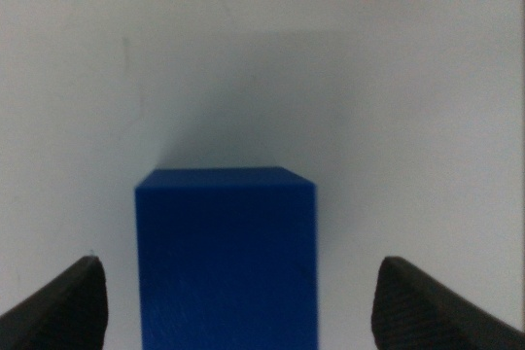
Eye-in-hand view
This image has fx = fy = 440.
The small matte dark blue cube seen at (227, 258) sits 1.2 cm from the gripper's fingertips.
